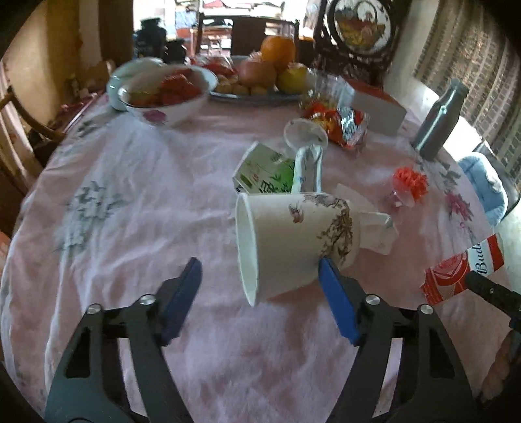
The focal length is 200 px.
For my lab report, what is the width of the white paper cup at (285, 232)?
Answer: 6.0 cm.
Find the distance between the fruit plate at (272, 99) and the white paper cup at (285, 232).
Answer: 29.4 cm.
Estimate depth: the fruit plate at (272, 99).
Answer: 31.6 cm.
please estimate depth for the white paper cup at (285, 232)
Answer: 10.6 cm.
